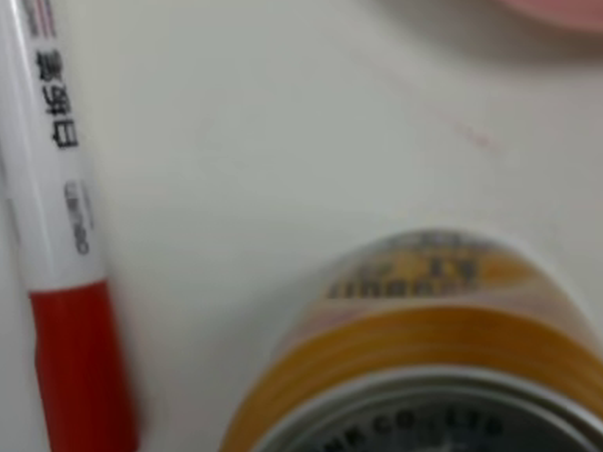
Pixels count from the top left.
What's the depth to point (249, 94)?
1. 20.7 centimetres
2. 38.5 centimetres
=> 1.
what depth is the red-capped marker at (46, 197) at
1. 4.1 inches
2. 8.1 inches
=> 2.
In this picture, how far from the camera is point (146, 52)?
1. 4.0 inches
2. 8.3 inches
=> 2.
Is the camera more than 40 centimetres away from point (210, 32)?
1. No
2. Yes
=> 1.
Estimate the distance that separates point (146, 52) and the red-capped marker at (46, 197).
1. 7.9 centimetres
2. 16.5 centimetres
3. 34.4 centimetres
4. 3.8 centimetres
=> 4.
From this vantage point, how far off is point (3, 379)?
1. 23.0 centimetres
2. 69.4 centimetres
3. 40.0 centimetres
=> 1.
